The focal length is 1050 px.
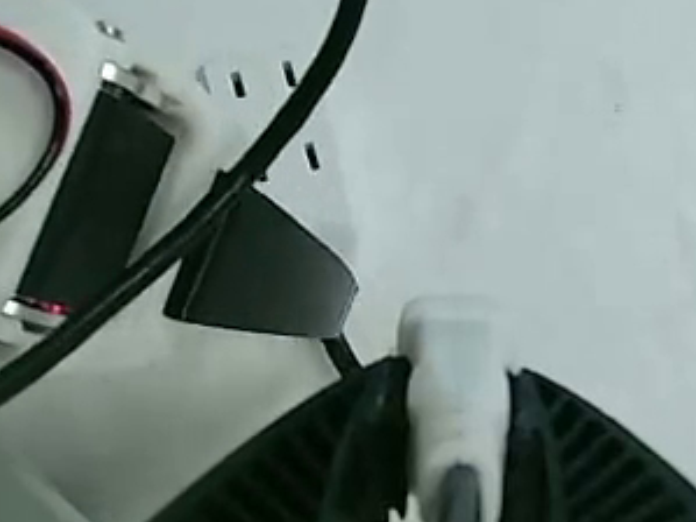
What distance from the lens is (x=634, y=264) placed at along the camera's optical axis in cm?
25.0

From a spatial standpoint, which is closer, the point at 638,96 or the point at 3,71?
the point at 3,71

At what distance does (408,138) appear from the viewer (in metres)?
0.267

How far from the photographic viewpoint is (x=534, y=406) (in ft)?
0.422

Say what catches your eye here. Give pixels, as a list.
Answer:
- small white plug (450,346)

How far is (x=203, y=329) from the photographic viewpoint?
251 mm

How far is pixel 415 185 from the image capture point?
26.2 centimetres

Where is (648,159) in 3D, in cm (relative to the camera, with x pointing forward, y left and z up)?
(26.0, -7.6, 2.6)

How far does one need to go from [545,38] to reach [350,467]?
18.5 cm

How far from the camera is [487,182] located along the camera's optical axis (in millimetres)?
261

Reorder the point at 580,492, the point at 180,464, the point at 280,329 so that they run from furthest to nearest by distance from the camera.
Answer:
the point at 180,464
the point at 280,329
the point at 580,492

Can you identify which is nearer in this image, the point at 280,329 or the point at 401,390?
the point at 401,390

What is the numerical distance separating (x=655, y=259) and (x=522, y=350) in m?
0.040

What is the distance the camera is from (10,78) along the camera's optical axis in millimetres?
141

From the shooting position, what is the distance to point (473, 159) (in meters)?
0.263

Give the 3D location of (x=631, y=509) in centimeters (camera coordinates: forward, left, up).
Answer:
(10.6, -2.9, -2.5)

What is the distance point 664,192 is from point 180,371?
0.408 ft

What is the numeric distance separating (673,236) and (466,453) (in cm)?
14.7
